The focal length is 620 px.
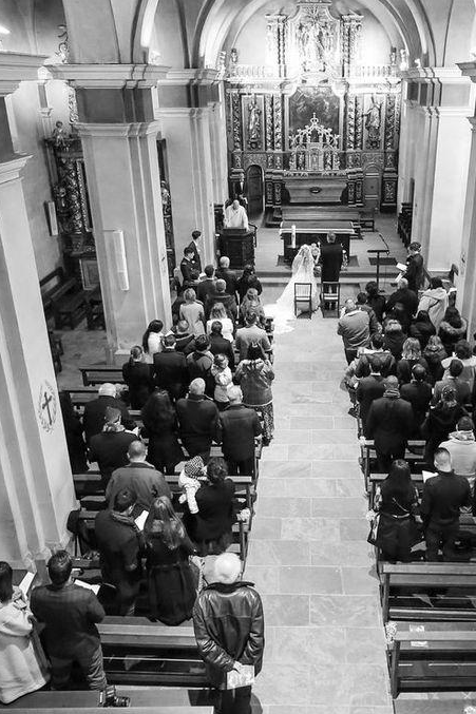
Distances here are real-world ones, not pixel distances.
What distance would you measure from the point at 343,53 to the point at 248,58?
334 centimetres

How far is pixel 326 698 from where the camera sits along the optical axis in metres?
5.02

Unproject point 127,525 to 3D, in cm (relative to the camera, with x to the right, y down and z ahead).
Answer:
(-73, 108, 498)

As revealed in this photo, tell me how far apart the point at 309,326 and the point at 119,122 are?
468cm

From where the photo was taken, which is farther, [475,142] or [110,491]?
[475,142]

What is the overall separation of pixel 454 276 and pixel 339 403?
169 inches

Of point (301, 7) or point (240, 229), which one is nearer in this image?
point (240, 229)

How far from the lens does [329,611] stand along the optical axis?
18.5 ft

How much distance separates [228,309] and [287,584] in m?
4.22

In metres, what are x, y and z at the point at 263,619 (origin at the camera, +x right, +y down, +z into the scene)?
(0.24, 1.68, 4.83)

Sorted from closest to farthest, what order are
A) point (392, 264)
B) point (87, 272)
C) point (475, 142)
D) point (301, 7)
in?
point (475, 142) < point (87, 272) < point (392, 264) < point (301, 7)

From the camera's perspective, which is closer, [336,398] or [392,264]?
[336,398]

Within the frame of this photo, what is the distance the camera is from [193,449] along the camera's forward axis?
639cm

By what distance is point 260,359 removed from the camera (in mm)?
7475

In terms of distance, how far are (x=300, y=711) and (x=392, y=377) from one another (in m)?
2.60

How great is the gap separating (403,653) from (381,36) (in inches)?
767

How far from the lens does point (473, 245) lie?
866cm

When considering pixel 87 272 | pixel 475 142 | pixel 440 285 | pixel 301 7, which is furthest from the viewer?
pixel 301 7

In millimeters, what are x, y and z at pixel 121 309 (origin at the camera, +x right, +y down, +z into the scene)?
(-1630, -852, 9430)

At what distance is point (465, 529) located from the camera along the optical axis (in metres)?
5.85

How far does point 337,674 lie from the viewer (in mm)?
5163

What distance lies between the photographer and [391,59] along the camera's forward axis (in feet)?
62.6

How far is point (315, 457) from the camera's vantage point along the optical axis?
7380 millimetres
